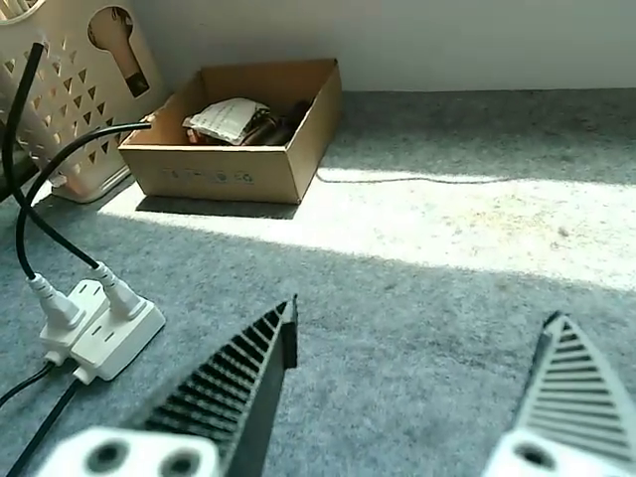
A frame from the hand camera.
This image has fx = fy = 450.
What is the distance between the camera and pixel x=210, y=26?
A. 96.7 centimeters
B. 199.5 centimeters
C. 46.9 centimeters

C

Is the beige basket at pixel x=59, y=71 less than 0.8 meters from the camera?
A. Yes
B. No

A

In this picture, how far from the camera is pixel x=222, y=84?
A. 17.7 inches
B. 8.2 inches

A

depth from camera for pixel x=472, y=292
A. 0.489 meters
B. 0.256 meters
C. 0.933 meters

B

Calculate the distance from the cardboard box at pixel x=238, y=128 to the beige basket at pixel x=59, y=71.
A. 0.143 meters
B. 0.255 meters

A

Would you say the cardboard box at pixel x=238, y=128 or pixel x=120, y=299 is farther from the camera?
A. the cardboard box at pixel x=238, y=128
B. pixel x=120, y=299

A

